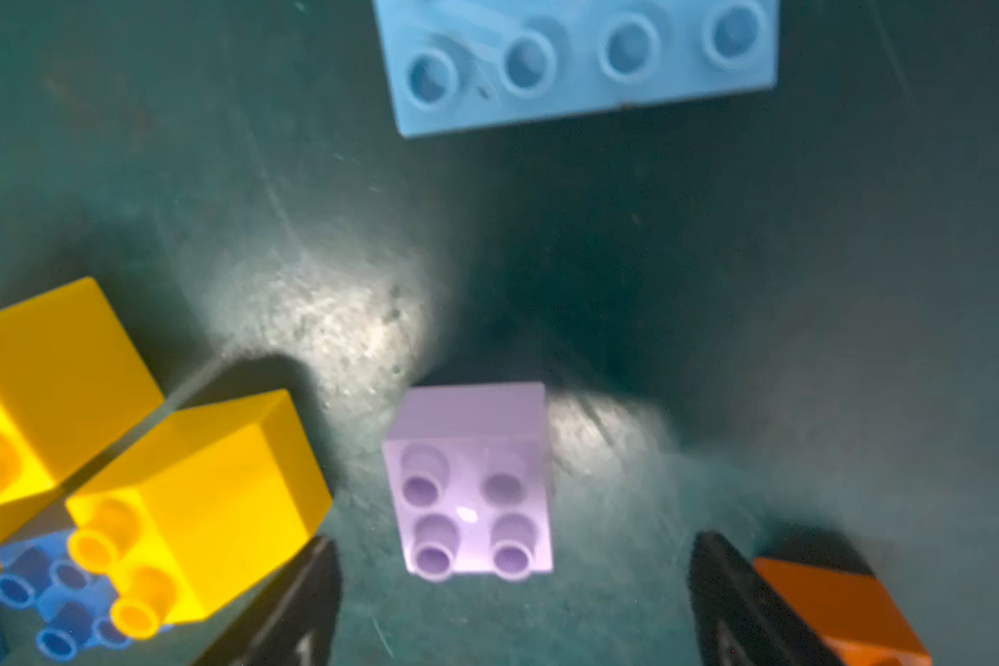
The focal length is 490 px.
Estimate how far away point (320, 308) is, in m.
0.108
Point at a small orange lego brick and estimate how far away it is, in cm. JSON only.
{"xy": [846, 607], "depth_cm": 10.7}
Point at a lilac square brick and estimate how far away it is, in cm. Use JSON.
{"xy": [466, 438], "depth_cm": 8.8}
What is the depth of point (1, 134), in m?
0.101
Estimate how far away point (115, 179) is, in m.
0.102
